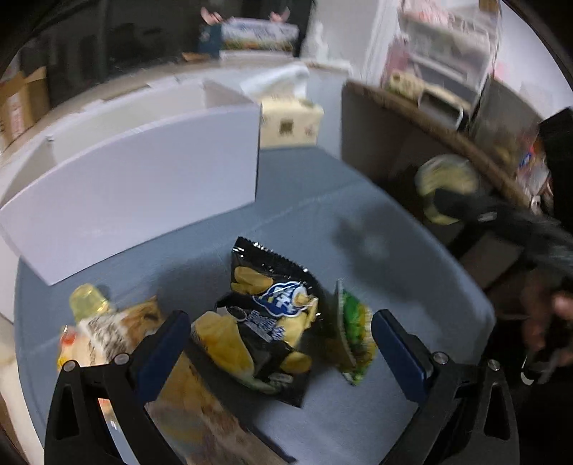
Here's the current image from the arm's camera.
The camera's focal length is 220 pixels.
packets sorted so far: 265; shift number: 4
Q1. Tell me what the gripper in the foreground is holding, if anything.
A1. Nothing is clearly gripped.

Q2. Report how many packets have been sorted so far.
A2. 265 packets

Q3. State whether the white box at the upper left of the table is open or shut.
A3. Open at the top

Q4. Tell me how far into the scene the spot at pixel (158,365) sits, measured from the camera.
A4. 6.8 centimetres

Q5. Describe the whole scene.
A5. Several shiny snack-style packets lie on a grey table between two dark gripper fingers, with a white box standing behind them. On the right, a blurry hand holds a dark device with another gripper-like end. The background is cluttered with shelves and bottles.

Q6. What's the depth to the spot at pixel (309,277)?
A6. 15.6 centimetres

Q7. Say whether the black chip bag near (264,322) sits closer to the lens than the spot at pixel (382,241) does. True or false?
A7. true

